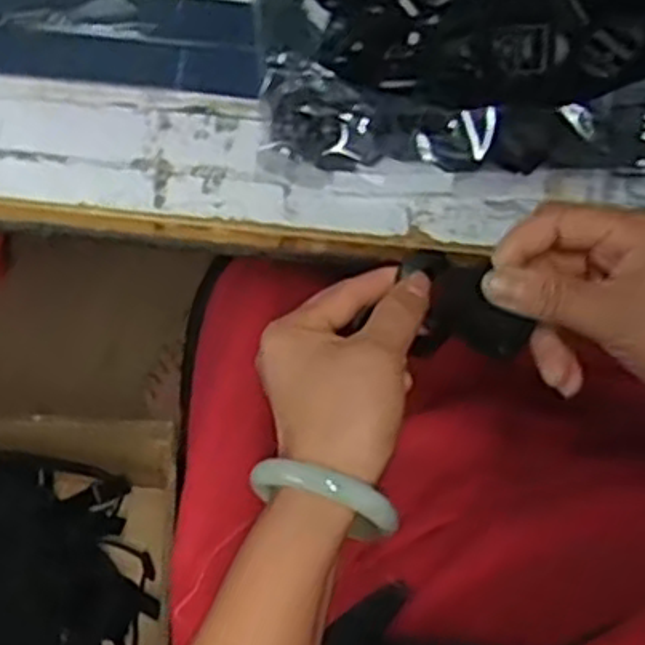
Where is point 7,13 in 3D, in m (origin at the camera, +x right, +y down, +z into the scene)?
(-0.205, -0.201, 0.569)

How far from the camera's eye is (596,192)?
59.9 centimetres

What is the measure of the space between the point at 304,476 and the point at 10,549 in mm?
764

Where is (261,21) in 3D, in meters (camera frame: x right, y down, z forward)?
(-0.042, -0.191, 0.594)

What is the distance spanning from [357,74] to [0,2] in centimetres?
23.4

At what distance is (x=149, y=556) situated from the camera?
1.135 meters

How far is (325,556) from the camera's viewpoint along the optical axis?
1.278ft

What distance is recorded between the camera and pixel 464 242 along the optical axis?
1.878 feet

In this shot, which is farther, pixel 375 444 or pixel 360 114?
pixel 360 114

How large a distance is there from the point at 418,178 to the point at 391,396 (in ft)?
0.654

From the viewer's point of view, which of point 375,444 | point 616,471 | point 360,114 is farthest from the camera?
point 360,114

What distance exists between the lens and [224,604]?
0.377m

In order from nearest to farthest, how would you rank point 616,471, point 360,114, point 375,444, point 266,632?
1. point 266,632
2. point 375,444
3. point 616,471
4. point 360,114

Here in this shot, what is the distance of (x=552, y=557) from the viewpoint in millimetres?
422

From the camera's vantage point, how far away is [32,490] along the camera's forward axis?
1.088 m

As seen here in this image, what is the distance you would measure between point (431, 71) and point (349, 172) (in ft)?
0.280

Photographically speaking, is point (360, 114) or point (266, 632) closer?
point (266, 632)

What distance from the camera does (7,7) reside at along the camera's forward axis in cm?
57.0

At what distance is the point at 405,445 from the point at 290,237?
0.468 feet

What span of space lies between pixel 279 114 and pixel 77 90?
0.425ft

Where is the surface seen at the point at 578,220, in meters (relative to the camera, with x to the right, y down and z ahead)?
(0.109, -0.043, 0.433)

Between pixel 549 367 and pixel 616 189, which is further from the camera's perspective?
pixel 616 189

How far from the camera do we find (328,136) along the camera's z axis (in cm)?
56.1
